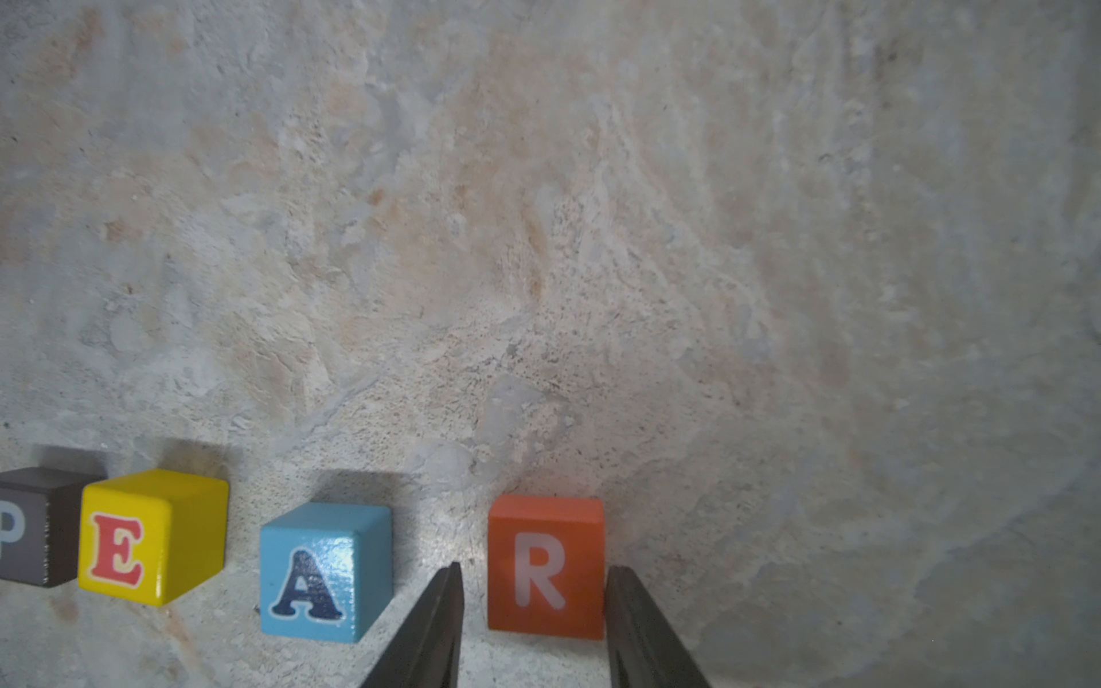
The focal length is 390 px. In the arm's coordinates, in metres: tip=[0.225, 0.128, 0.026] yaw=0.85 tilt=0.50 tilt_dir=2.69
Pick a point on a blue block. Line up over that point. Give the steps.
Blue block: at (327, 550)
Where the gripper would land: (536, 584)
Gap right in the image ≈ -0.056 m
Gap up in the image ≈ 0.004 m
Image right, in the arm's axes = (cos(yaw), sin(yaw)) = (cos(0.85), sin(0.85)) = (0.660, 0.751)
Image up, in the arm's axes = (-sin(yaw), cos(yaw)) = (-0.751, 0.660)
Move = gap right · image right + gap up · image up = -0.056 · (0.660, 0.751) + 0.004 · (-0.751, 0.660) = (-0.040, -0.039) m
New position = tip + move = (0.225, 0.128) + (-0.040, -0.039) = (0.185, 0.089) m
Distance to move = √((-0.040)² + (-0.039)²) = 0.056 m
Lined up to begin with (within 0.02 m)? 0.056 ≥ 0.02, so no
